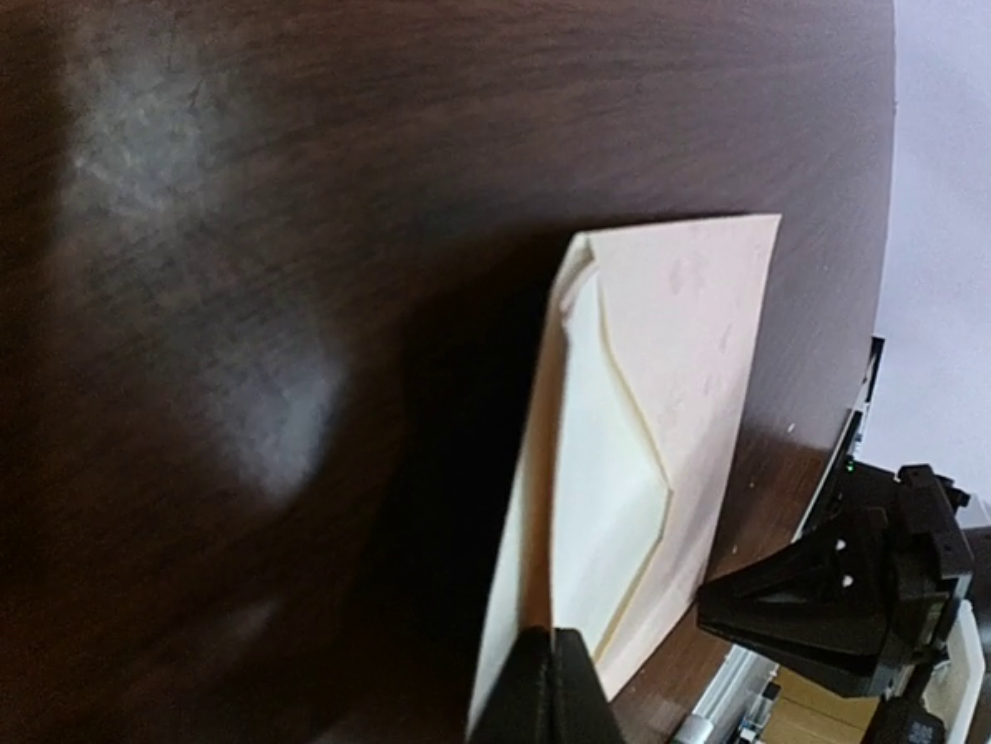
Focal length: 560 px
1. How far to the left or right of where the gripper is pointing is the envelope at (x=666, y=379)?
Right 0.03 m.
2. How much does the wrist need to advance for the fingertips to be even with the envelope at (x=666, y=379)?
0.06 m.
